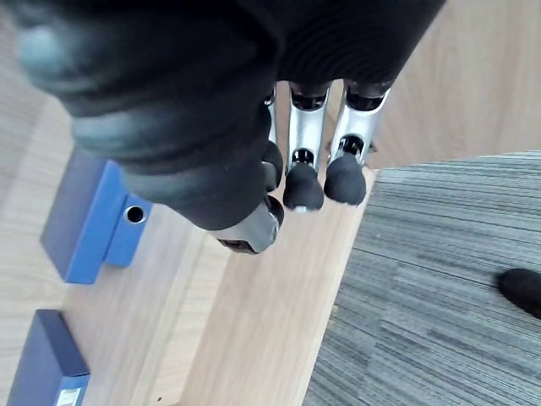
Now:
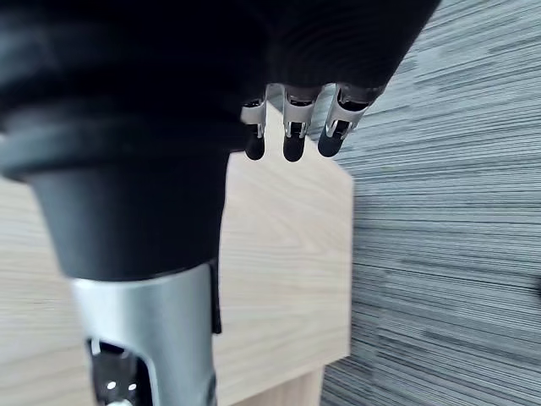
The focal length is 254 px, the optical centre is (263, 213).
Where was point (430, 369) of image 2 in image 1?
[430, 368]
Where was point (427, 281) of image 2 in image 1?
[442, 280]
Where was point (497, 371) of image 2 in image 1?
[500, 380]
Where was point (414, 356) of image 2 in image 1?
[415, 353]
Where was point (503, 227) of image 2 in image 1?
[535, 235]
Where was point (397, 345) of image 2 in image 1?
[399, 340]
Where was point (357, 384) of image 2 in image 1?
[351, 371]
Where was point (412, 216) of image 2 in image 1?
[437, 212]
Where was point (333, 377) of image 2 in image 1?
[326, 361]
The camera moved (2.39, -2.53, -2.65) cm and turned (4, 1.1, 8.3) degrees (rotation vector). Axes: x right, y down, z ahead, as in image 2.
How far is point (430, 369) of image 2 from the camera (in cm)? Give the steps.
Match in image 1: (430, 368)
Lens distortion: small
Without the rotation = (430, 368) rotated by (-4, -1.1, -8.3) degrees = (452, 364)
Disparity in x = 452 − 430 = 22 px
Pixels from centre = 452 − 263 = 189 px
Depth = (focal length × move right − pixels from centre × move ahead) / disparity = (254 × 2.39 − 189 × (-2.65)) / 22 = (607.06 − (-500.85)) / 22 = 1107.91 / 22 = 50.4 cm
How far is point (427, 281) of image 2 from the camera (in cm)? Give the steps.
Match in image 1: (442, 280)
Lens distortion: small
Without the rotation = (442, 280) rotated by (-4, -1.1, -8.3) degrees = (447, 272)
Disparity in x = 447 − 427 = 20 px
Pixels from centre = 447 − 263 = 184 px
Depth = (focal length × move right − pixels from centre × move ahead) / disparity = (254 × 2.39 − 184 × (-2.65)) / 20 = (607.06 − (-487.6)) / 20 = 1094.66 / 20 = 54.7 cm
